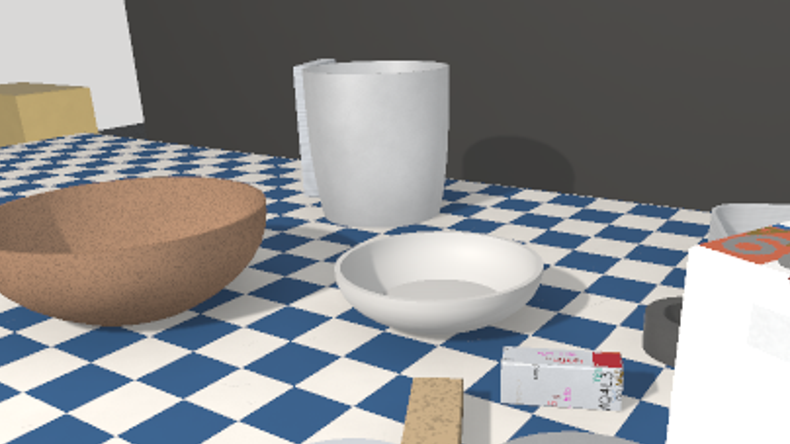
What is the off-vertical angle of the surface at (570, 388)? 0 deg
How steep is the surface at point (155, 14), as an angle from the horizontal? 90 deg
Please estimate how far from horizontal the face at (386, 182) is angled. 84 deg
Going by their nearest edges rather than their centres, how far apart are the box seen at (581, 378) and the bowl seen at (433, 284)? 34 mm
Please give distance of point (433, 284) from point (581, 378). 154 mm
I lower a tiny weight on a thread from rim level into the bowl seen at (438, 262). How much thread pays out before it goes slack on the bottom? 25 mm
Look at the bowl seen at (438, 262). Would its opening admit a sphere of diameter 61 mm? Yes
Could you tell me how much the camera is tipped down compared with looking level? 16 deg
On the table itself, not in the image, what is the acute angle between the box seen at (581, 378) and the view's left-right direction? 12 deg
